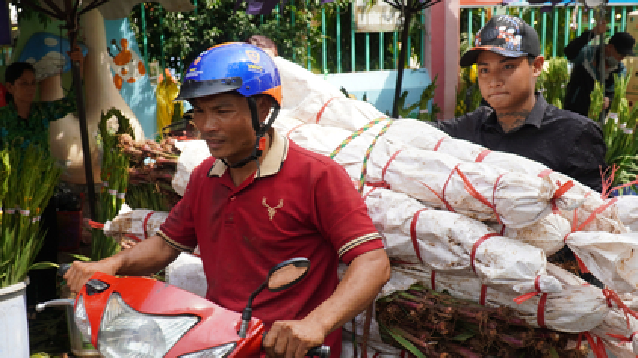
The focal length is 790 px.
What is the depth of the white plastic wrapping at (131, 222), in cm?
341.2
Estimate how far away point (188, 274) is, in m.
3.141
